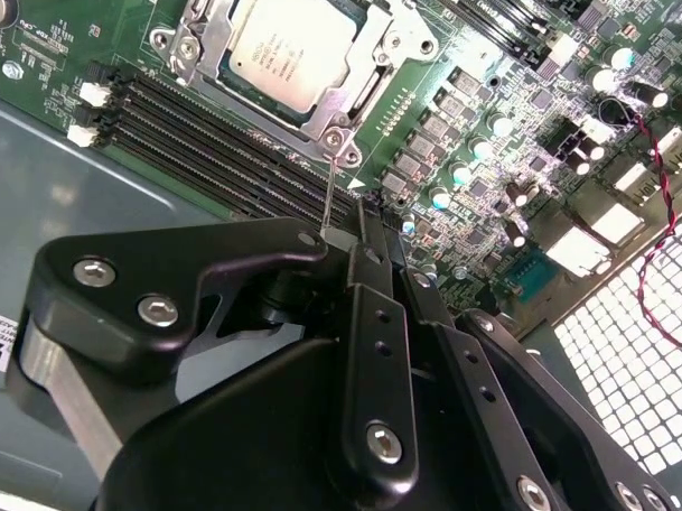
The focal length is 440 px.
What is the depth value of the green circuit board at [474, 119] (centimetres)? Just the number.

19.3

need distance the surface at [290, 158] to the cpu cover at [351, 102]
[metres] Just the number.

0.039

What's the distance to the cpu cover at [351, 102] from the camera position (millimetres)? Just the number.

186

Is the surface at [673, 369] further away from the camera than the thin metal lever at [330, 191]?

No.

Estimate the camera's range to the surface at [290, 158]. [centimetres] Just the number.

20.6

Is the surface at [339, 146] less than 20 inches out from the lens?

Yes.

